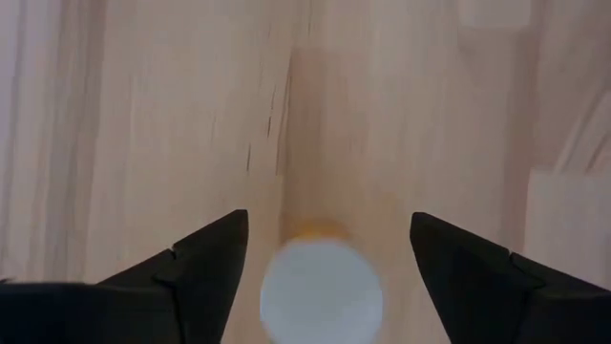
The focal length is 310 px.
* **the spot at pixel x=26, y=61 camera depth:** 7.0 in
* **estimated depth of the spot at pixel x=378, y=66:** 6.9 in
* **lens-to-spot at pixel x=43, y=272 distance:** 7.1 in
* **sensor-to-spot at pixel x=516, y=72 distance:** 6.8 in
